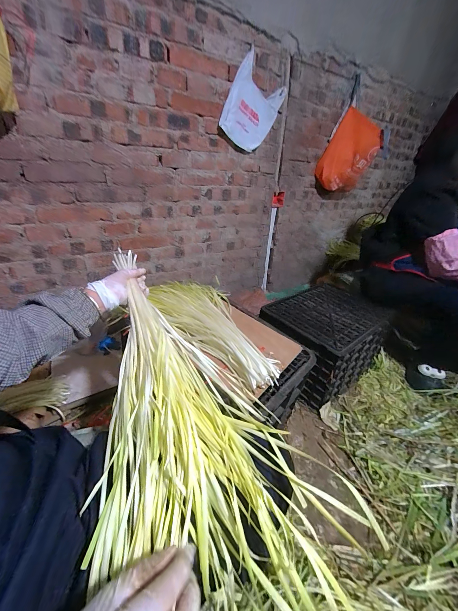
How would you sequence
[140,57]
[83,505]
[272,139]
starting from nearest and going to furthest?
[83,505] < [140,57] < [272,139]

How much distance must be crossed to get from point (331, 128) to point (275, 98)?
52.1 cm

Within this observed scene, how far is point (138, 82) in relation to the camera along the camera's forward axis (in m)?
0.798

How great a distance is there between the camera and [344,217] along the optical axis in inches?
72.12

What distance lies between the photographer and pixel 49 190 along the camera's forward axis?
797mm

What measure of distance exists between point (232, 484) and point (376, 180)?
226.6 centimetres

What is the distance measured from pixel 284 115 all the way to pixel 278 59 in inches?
9.28

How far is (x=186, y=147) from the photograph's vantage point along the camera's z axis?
0.976 metres

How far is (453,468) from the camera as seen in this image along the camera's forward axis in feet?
2.305

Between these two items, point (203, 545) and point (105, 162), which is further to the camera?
point (105, 162)

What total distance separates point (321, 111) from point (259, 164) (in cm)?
56.8

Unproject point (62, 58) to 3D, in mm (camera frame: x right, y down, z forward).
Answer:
(-486, -719, 658)

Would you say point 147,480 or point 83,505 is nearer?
point 83,505

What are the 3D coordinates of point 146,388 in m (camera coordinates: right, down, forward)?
(-0.143, 0.141, 0.421)

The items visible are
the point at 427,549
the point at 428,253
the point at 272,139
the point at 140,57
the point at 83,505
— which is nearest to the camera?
the point at 83,505

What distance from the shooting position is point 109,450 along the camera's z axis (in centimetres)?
36.3

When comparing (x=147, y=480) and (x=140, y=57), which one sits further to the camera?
(x=140, y=57)

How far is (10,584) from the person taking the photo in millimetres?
249

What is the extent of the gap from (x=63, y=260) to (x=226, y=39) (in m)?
1.083

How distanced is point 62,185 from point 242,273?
0.952m

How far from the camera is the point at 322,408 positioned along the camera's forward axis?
2.950ft

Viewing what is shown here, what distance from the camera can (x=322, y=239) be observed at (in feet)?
5.738

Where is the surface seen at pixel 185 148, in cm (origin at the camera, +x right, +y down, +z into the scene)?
(-18.4, -65.4, 97.5)
